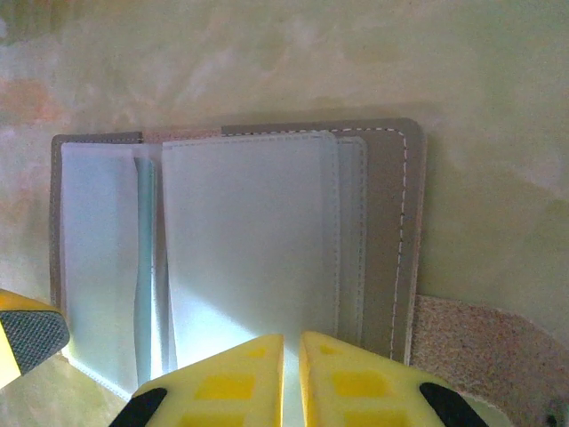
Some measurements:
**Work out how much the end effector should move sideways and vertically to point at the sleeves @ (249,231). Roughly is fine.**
Left 0in, then up 1in.

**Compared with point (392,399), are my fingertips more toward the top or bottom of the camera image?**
Top.

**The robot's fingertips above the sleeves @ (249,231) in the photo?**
No.

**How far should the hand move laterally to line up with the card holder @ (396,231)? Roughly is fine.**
Right 1in.

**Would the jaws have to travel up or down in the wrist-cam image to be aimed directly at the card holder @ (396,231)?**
Up.

